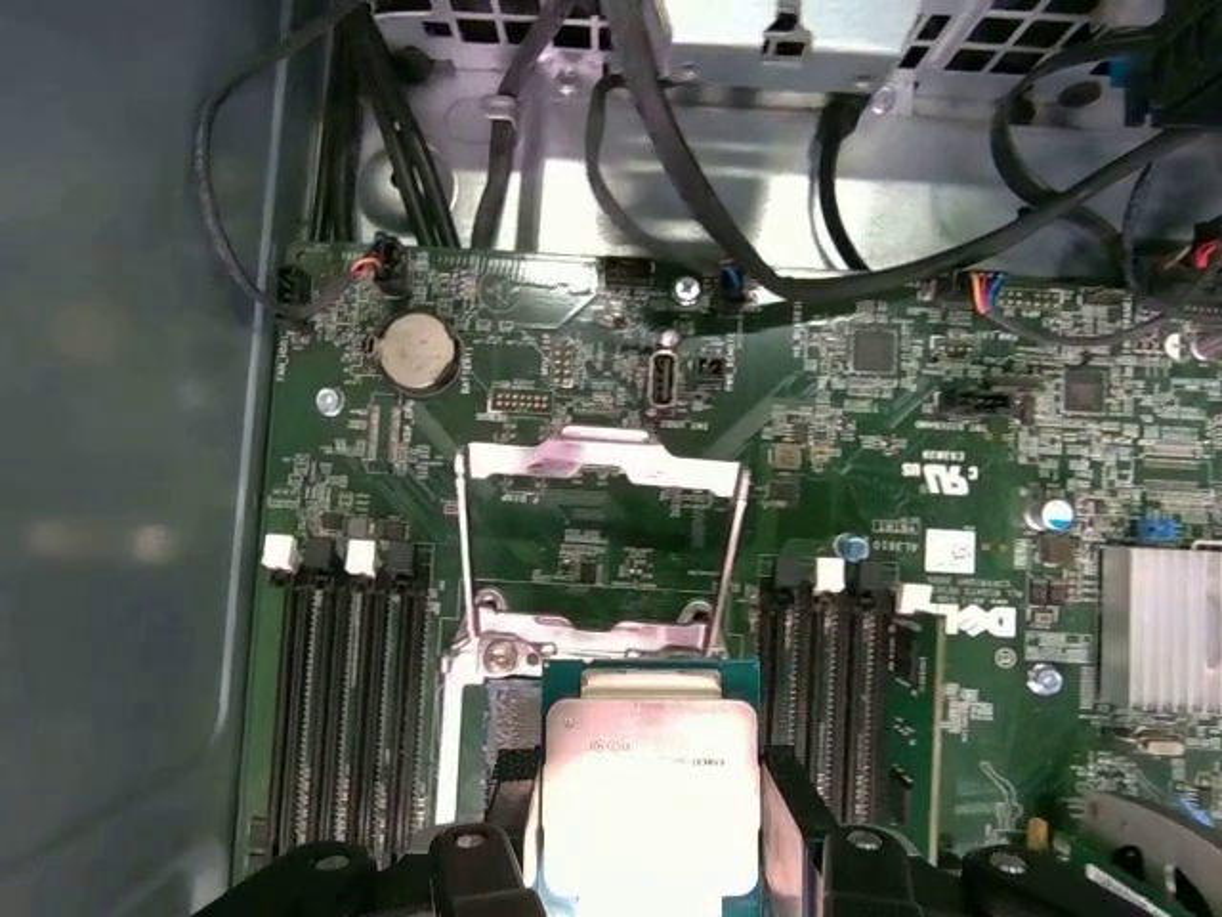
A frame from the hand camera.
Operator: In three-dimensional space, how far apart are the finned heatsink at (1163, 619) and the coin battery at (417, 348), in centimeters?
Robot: ~20.3 centimeters.
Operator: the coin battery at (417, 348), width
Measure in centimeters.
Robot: ~2.3 centimeters.
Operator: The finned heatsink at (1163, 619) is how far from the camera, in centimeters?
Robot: ~18.9 centimeters.
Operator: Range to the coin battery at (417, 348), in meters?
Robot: ~0.199 meters.
